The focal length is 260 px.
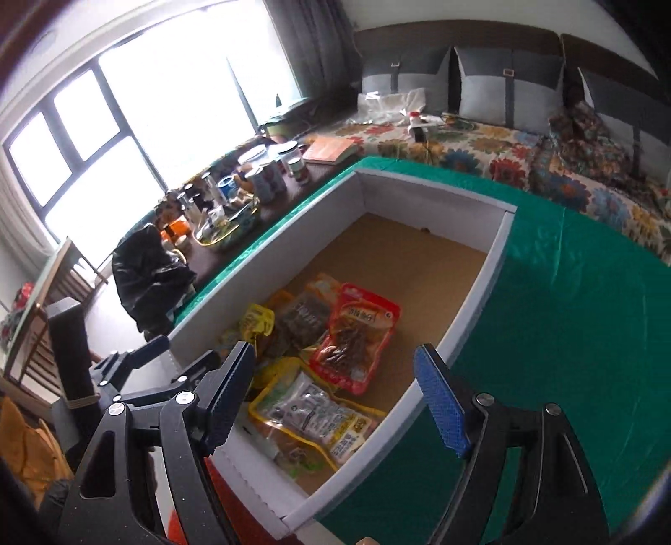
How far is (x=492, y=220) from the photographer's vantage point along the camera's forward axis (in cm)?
32.8

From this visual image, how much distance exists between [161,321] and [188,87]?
9.657 ft

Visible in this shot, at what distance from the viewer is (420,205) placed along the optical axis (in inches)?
16.54

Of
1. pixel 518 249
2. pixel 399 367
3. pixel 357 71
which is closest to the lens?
pixel 399 367

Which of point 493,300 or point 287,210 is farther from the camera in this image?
point 287,210

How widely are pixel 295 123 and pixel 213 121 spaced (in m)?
1.86

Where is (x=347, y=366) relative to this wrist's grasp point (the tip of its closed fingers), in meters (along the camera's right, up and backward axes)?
(0.018, -0.068, -0.164)

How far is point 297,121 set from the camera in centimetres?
135.9

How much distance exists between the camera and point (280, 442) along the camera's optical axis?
0.26 meters

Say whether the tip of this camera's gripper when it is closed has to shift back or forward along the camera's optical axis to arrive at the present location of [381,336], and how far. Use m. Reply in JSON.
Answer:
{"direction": "forward", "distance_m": 0.175}

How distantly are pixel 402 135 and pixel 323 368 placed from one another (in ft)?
3.41

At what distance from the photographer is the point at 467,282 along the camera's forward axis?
1.194ft

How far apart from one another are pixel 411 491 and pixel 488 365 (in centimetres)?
17.5

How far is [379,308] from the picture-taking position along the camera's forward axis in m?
0.32

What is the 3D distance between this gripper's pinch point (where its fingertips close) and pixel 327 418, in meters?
0.19

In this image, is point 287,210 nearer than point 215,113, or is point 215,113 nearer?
point 287,210

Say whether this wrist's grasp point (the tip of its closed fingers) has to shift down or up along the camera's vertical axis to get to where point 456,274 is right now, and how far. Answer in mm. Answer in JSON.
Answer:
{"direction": "up", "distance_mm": 43}

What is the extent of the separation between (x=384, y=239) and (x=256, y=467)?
426 mm

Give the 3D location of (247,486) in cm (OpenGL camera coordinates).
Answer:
(-8.8, -21.7, -19.5)

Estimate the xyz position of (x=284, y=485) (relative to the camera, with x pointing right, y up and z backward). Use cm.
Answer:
(-5.5, -24.6, -23.2)

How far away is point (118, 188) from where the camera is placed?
202.9cm

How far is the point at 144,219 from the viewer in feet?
3.32

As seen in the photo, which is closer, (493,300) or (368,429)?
(368,429)

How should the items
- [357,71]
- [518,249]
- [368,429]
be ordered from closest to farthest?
[368,429] < [518,249] < [357,71]

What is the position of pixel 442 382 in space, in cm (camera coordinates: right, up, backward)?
(4.0, -3.8, -8.2)

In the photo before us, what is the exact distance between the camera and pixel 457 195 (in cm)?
34.9

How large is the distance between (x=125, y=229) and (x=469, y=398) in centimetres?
336.8
